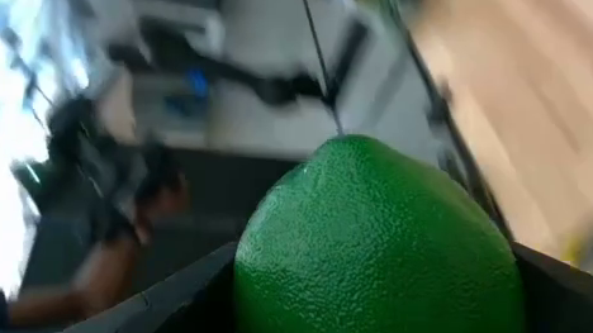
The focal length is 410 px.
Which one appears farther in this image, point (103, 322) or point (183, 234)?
point (183, 234)

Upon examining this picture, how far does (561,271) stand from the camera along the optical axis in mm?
78

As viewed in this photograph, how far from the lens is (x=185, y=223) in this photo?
220.2 cm

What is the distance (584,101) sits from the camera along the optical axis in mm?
352

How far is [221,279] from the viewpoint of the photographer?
86mm

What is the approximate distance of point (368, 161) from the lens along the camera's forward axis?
87 mm

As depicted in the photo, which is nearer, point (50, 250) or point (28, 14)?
point (50, 250)

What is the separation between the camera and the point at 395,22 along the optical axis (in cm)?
64.1

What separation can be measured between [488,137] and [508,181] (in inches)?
2.45

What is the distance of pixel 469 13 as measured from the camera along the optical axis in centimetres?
51.2

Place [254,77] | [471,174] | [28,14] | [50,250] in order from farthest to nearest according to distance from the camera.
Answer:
[28,14] > [50,250] > [254,77] > [471,174]

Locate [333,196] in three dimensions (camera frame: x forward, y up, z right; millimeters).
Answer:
(84, -6, 8)

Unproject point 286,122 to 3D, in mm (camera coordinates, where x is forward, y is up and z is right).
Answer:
(3796, 401, -76)

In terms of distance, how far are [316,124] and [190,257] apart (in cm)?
187.6

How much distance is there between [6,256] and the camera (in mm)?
2755

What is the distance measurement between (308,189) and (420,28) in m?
0.61

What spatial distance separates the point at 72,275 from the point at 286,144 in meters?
2.19

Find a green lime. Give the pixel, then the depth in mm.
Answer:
(379, 279), 74 mm
